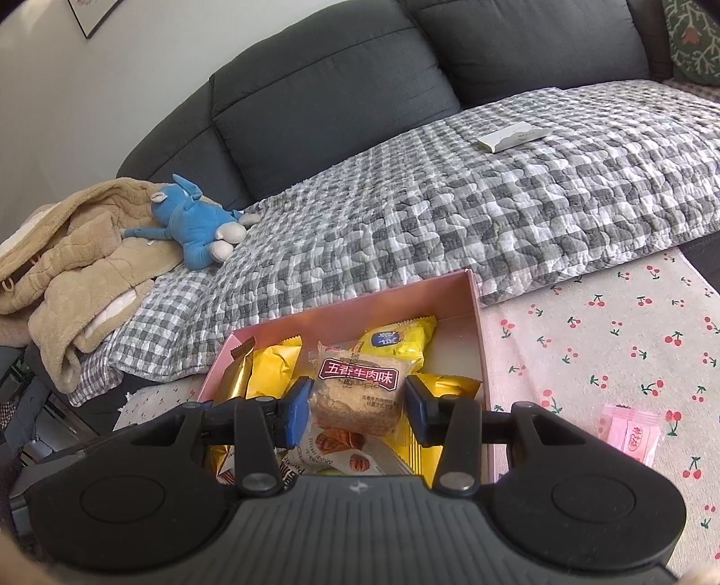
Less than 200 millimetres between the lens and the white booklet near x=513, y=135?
no

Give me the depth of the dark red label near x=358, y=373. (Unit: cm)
13.5

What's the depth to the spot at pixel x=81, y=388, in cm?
59.1

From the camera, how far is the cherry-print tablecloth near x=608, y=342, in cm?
18.7

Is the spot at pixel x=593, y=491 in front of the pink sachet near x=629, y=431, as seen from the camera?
yes

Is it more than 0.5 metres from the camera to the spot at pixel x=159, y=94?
yes

